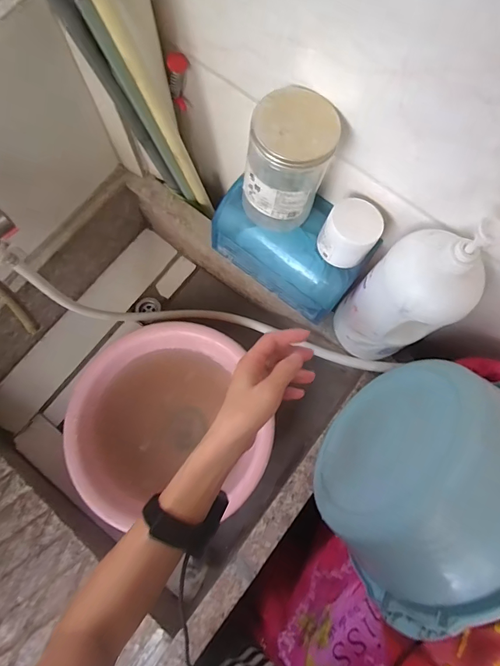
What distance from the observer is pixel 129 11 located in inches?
16.46

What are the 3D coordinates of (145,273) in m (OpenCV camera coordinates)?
(-0.235, -0.134, 0.905)

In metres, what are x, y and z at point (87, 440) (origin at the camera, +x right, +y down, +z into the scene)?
(-0.277, 0.184, 0.682)

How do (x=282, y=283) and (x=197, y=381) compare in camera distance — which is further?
(x=197, y=381)

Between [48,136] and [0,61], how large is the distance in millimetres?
128

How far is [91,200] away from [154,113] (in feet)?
0.757

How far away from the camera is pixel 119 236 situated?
0.842m

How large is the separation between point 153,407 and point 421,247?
512mm

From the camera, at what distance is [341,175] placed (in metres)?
0.528

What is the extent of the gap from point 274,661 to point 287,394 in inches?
15.11

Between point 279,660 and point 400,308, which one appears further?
point 279,660

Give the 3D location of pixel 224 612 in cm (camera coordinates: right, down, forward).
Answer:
(-3.5, 38.6, 55.2)

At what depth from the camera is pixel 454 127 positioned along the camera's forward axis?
381mm

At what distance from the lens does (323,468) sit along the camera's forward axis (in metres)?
0.533

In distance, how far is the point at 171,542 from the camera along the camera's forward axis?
370 mm

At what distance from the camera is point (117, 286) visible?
878 mm

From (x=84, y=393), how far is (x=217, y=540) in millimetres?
358

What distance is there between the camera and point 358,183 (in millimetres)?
515

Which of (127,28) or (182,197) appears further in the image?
(182,197)

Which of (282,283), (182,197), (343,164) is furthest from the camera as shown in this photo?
(182,197)

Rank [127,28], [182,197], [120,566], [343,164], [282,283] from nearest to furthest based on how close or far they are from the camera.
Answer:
[120,566], [127,28], [343,164], [282,283], [182,197]

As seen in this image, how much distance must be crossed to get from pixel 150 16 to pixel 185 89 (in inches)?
4.83

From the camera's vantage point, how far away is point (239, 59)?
476 millimetres
